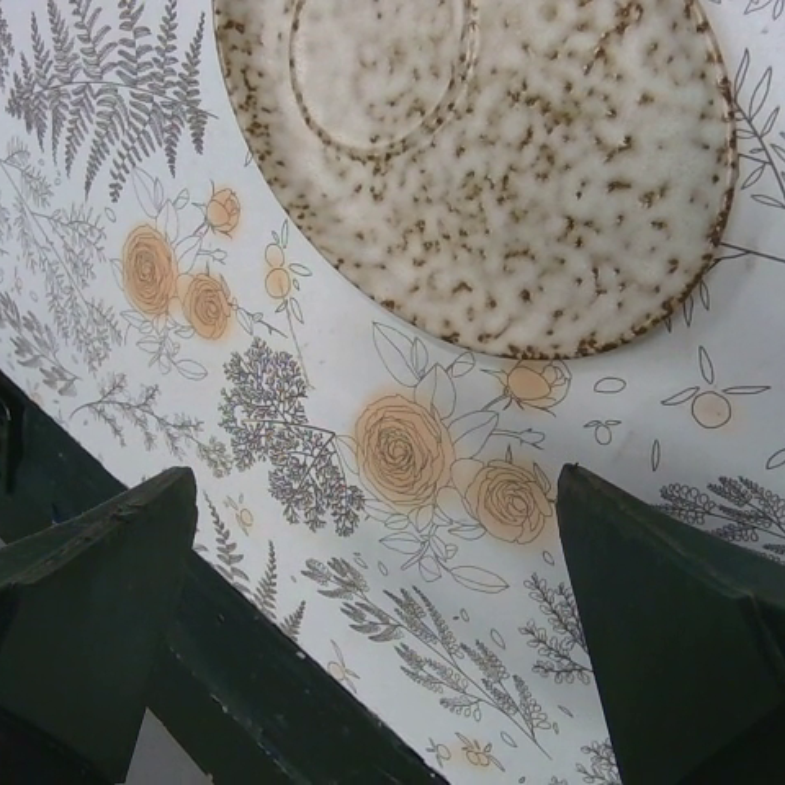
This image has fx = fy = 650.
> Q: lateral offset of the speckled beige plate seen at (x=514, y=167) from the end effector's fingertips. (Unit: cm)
right 3.7
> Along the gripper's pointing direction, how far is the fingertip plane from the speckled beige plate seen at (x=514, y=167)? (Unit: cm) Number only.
7.7
